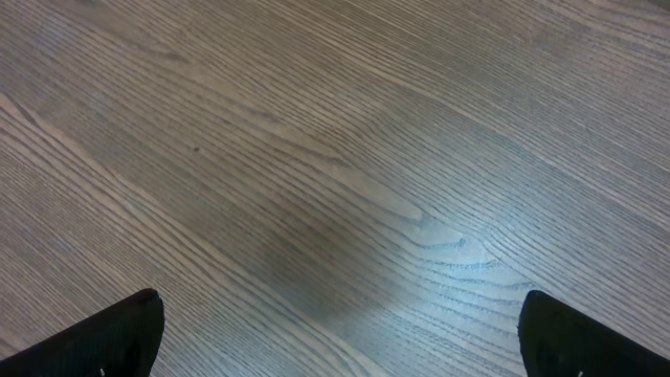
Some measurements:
Depth estimate for pixel (423,125), please. Tell me briefly.
=> The depth is 28.7 cm.
Please give distance of pixel (574,199) from pixel (630,276). Tell me briefly.
=> Close to 7.1 cm.
Tell me the distance from the camera to pixel (574,199). Tell me briefly.
=> 27.0 cm from the camera.
Based on this photo, what's the distance between pixel (305,173) and pixel (567,348)? Tell me briefly.
=> Close to 23.5 cm.
depth from camera for pixel (567,348)
Tell me briefly.
=> About 7.3 cm.
